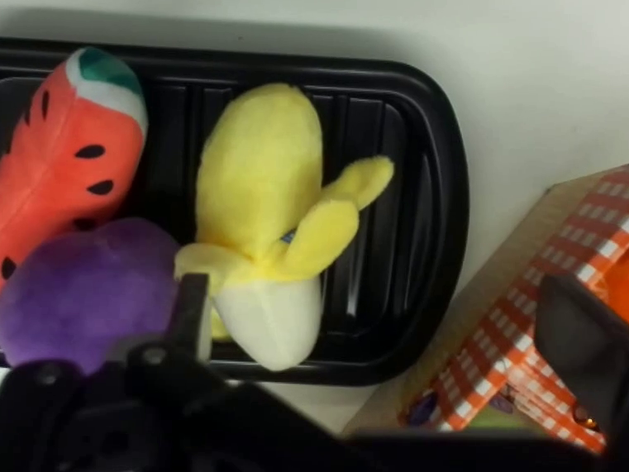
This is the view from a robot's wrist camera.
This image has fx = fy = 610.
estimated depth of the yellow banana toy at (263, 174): 24 centimeters.
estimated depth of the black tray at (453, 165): 28 centimeters.
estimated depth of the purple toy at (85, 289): 23 centimeters.
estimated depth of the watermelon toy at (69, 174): 24 centimeters.
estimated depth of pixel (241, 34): 29 centimeters.
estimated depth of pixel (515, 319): 24 centimeters.
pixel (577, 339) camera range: 15 centimeters.
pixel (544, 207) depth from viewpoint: 30 centimeters.
